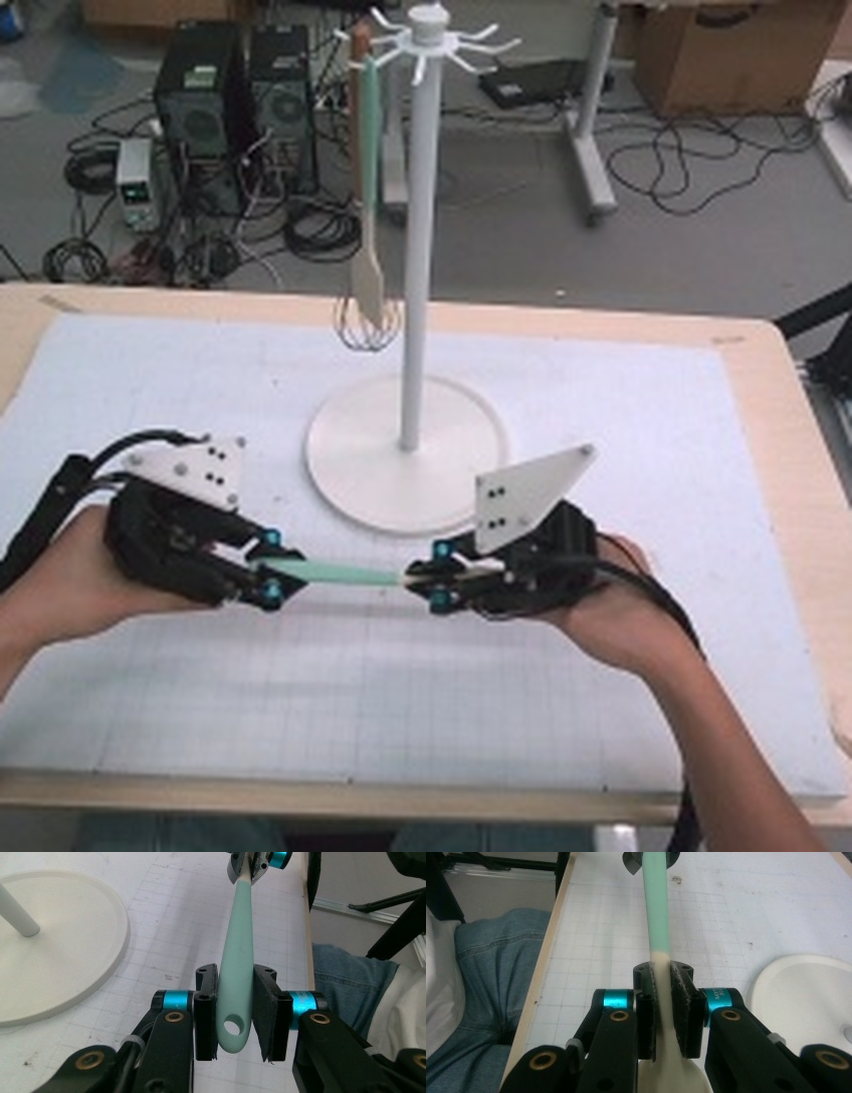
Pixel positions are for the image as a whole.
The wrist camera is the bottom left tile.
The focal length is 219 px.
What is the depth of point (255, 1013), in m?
0.093
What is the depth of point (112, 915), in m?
0.265
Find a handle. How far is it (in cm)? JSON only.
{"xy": [235, 952], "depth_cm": 10.7}
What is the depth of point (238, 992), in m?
0.094
